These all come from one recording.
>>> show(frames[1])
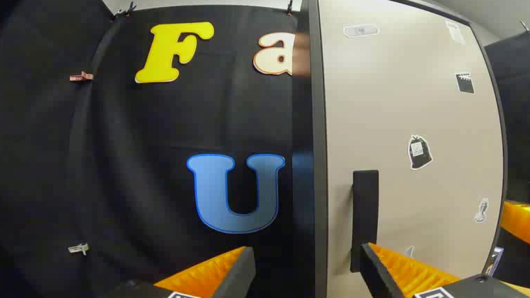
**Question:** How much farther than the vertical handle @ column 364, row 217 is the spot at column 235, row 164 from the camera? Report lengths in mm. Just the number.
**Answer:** 540

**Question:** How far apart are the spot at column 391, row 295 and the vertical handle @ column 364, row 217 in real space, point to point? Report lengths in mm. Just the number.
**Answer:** 159

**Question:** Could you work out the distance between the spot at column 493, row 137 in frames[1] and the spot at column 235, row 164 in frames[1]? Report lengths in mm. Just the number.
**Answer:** 725

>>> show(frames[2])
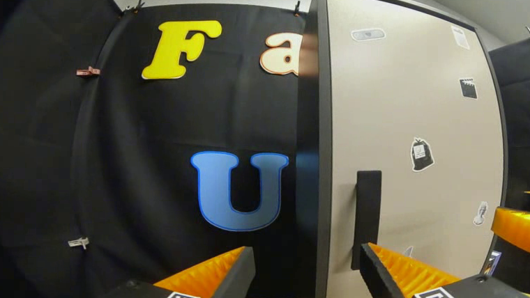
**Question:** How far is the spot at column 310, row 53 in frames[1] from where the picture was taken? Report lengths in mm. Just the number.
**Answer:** 276

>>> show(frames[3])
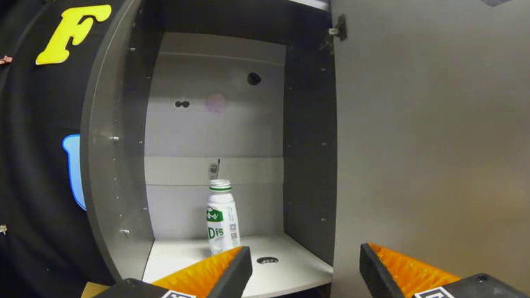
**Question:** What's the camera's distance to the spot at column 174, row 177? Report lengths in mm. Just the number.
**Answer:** 514

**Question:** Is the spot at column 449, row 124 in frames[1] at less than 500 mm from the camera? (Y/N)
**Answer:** Y

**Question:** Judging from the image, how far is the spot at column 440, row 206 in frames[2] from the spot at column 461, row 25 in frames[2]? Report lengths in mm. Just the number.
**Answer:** 415

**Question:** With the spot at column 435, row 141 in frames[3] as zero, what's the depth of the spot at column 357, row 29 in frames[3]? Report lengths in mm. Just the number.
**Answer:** 102

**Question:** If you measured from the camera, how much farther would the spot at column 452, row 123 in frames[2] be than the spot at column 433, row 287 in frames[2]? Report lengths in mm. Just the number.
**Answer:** 182

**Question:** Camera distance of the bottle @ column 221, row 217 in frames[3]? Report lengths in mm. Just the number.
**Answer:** 376

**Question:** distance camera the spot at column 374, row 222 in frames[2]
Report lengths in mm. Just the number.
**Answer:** 225

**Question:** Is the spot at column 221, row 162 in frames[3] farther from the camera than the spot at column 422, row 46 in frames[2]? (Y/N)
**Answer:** Y

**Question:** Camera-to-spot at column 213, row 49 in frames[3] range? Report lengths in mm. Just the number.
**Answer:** 547

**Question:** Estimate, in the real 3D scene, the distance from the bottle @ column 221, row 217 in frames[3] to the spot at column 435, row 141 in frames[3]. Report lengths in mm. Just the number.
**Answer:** 351

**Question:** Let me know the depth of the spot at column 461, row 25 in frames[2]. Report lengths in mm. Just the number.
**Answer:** 249

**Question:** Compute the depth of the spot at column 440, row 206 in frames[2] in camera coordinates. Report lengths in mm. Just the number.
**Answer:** 241

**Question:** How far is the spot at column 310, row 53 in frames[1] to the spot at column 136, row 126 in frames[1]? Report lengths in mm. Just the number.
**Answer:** 686

